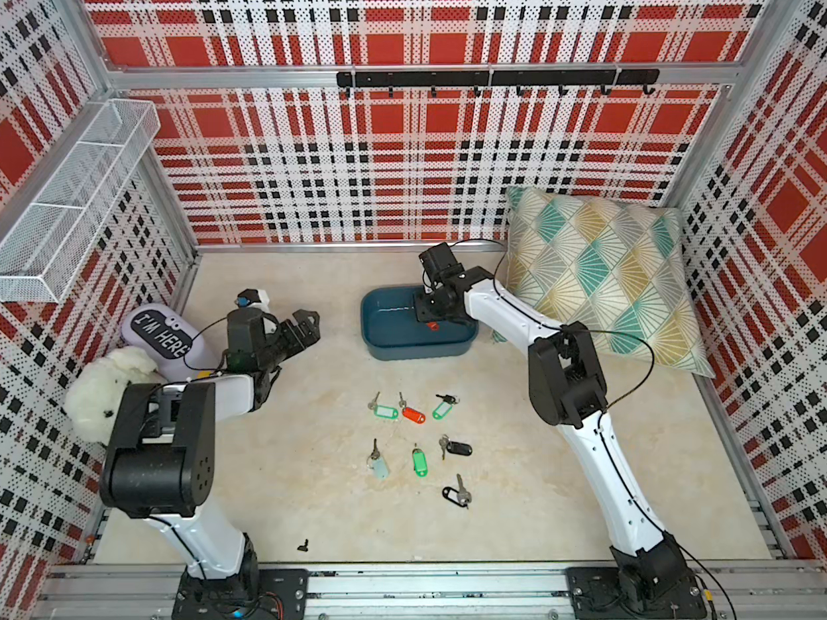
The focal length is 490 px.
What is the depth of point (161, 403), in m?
0.543
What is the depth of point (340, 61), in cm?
91.3
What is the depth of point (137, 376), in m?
0.807
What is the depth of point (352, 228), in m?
1.278
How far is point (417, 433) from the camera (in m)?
0.927
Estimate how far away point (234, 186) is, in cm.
115.2
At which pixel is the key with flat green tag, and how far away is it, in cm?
(387, 413), 95.2 cm
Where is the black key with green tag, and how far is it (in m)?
(442, 409), 0.957 m
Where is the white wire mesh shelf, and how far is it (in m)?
(42, 256), 0.701 m
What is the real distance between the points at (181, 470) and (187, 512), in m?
0.057
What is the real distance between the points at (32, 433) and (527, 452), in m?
0.823
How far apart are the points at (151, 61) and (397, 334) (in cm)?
71.9
